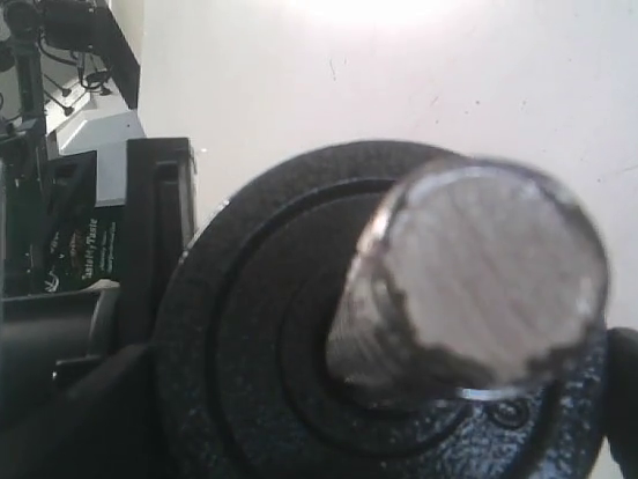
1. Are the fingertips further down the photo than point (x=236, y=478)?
No.
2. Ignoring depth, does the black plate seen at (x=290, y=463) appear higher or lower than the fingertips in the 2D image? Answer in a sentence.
In the 2D image, the black plate seen at (x=290, y=463) appears lower than the fingertips.
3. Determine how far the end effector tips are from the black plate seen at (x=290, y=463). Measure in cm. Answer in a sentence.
The black plate seen at (x=290, y=463) sits 2.8cm from the gripper's fingertips.
